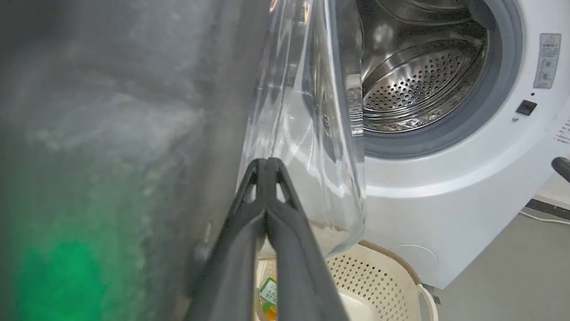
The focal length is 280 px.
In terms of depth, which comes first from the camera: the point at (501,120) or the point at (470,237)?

point at (501,120)

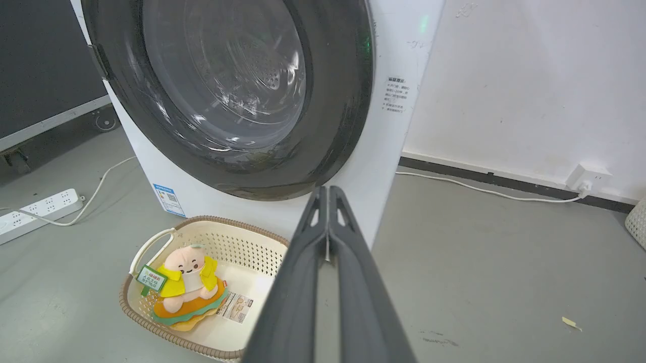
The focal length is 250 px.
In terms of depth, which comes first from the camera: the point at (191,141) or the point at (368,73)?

point at (368,73)

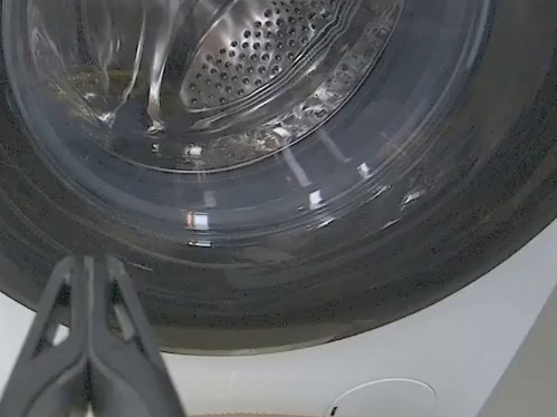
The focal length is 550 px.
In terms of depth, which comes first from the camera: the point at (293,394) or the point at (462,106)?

point at (462,106)

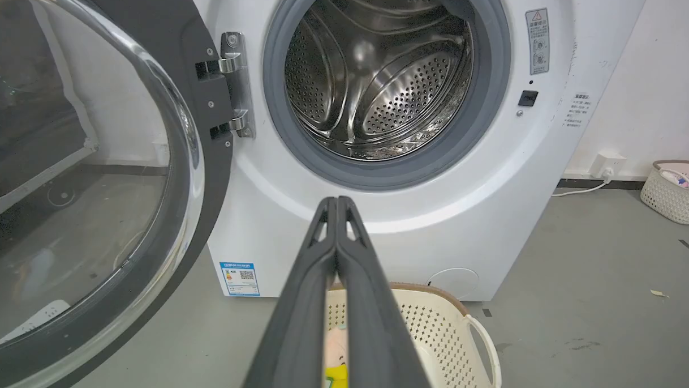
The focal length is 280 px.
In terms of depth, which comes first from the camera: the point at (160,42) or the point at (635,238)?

point at (160,42)

